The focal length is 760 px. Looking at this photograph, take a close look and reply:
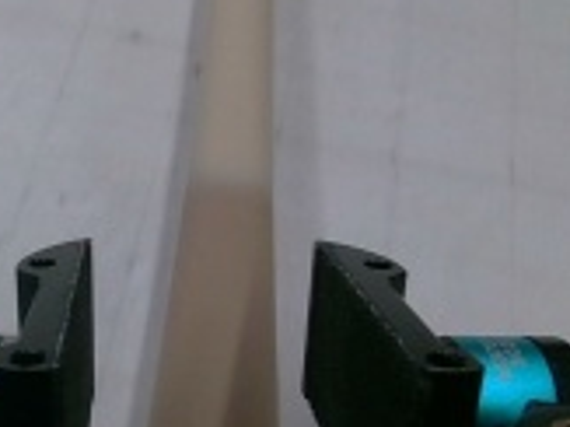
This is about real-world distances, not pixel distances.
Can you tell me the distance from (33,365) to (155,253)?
78mm

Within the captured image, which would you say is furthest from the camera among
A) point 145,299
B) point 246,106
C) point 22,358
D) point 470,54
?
point 470,54

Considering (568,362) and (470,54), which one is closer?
(568,362)

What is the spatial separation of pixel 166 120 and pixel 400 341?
0.10 metres

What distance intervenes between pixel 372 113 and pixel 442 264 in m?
0.04

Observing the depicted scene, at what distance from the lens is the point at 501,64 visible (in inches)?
7.33

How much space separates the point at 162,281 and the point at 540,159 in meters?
0.09

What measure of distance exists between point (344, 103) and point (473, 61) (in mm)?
33

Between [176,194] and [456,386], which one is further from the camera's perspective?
[176,194]

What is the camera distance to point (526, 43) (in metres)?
0.19

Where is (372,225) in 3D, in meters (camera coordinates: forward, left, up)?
(0.158, -0.016, -0.003)

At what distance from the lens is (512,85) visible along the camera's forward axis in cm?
18.3

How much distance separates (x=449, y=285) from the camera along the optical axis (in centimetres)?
15.5

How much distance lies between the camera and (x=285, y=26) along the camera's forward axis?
18.2cm

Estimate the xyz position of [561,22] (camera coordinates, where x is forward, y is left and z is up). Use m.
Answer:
(0.196, -0.062, 0.044)

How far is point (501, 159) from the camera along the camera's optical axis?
0.17 metres

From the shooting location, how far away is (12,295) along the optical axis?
0.447 ft

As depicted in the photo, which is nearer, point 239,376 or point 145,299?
point 239,376

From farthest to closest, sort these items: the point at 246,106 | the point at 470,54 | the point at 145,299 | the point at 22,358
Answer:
the point at 470,54, the point at 246,106, the point at 145,299, the point at 22,358

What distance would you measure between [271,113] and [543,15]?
74 millimetres

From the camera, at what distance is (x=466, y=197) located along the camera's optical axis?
16.6 cm

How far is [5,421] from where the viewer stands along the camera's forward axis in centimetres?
6.9

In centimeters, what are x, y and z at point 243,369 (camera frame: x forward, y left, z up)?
(11.9, 0.7, -2.4)
